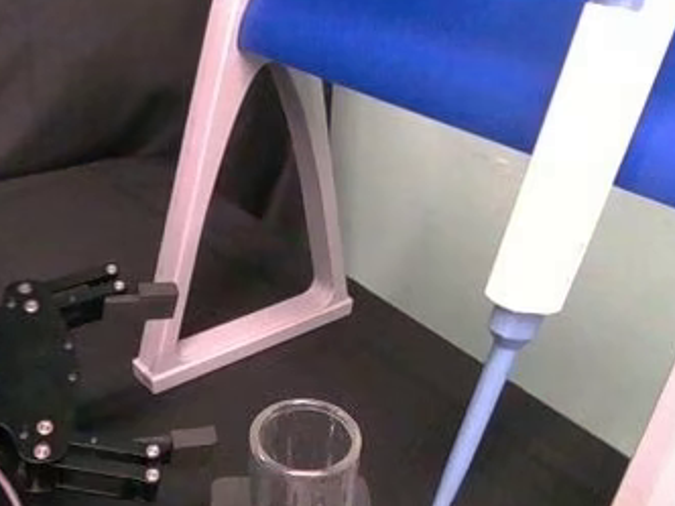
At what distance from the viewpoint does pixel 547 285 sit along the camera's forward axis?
0.930ft

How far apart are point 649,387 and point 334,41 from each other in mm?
599

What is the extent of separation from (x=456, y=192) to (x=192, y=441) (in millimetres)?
656

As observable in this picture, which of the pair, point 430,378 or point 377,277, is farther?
point 377,277

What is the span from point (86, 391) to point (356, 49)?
268 millimetres

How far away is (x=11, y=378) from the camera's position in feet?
1.00

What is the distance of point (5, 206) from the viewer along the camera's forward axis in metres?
0.69

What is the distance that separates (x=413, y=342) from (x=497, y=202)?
35.9 cm

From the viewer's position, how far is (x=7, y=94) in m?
0.69

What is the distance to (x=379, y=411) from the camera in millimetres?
500

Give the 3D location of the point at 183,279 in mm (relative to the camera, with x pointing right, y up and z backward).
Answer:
(-92, -16, -472)

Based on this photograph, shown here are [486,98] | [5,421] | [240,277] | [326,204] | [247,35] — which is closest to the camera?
[5,421]

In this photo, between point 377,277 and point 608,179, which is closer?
point 608,179

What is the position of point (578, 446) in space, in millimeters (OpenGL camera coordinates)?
(140, -114, -494)

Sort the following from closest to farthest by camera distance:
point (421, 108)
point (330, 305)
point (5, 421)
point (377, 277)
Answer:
point (5, 421) < point (421, 108) < point (330, 305) < point (377, 277)

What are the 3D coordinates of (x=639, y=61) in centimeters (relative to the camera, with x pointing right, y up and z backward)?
(9.2, 5.9, -25.9)

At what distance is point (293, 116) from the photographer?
19.35 inches

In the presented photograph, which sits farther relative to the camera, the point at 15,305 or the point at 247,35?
the point at 247,35

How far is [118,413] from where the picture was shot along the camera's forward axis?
18.44 inches

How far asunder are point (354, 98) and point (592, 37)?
754mm

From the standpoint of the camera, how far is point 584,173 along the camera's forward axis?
269mm

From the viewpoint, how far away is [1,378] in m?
0.30

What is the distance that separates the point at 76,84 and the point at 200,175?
0.35 meters
